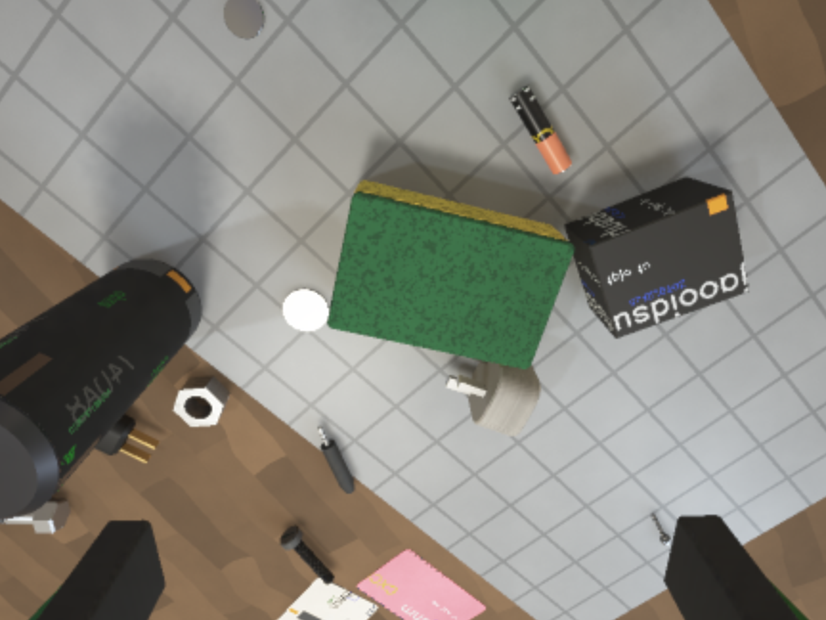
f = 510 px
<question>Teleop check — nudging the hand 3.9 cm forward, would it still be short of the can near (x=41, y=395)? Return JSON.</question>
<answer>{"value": true}</answer>
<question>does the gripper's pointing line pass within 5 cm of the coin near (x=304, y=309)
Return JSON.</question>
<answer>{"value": false}</answer>
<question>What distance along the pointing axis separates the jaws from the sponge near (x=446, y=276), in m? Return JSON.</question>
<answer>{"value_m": 0.155}</answer>
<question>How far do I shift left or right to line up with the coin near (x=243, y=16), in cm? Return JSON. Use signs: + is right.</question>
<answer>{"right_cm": -7.6}</answer>
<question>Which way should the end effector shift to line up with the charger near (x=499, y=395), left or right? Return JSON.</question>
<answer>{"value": "right"}</answer>
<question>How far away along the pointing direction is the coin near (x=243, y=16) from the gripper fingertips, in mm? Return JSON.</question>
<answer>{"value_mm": 186}</answer>
